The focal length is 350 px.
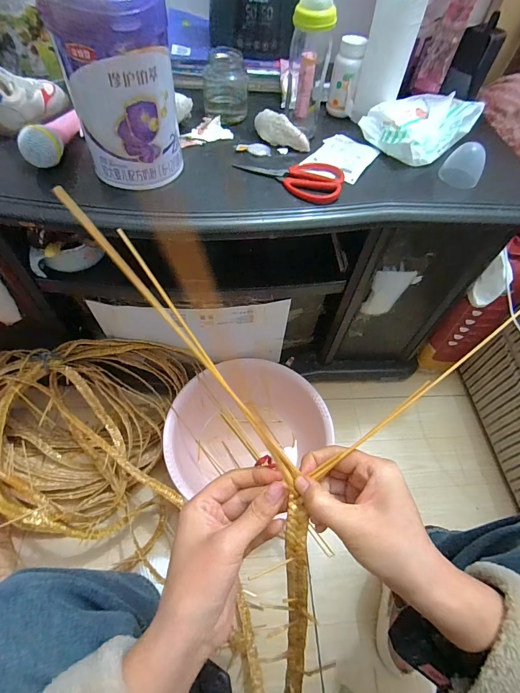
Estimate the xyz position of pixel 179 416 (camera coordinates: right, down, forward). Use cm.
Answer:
(-17.7, 15.4, 76.1)

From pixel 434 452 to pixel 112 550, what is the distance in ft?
2.554

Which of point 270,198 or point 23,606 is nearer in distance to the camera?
point 23,606

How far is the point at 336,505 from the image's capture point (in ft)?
0.875

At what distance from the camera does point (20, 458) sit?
0.760m

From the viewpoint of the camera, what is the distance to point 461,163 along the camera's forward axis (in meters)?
0.525

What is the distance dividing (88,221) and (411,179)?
51.0 cm

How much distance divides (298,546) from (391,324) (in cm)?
67.9

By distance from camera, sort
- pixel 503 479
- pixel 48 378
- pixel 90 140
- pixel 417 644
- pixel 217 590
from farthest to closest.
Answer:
pixel 503 479, pixel 48 378, pixel 90 140, pixel 417 644, pixel 217 590

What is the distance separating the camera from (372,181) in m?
0.534

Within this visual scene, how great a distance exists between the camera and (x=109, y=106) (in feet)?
1.283

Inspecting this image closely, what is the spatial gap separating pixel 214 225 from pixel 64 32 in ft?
0.843

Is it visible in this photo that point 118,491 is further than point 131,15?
Yes

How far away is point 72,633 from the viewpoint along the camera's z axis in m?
0.305

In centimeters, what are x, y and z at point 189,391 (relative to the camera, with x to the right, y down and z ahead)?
(-16.1, 10.4, 79.4)

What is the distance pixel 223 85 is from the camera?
1.859ft

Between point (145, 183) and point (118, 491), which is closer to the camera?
point (145, 183)

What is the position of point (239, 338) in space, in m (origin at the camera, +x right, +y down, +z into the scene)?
(-0.048, -0.019, 0.813)

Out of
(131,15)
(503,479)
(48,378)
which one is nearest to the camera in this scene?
(131,15)

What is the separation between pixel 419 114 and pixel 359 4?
0.752 ft

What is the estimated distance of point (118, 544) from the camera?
28.43 inches

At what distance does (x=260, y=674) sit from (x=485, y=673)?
525mm

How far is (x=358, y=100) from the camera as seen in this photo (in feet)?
1.952
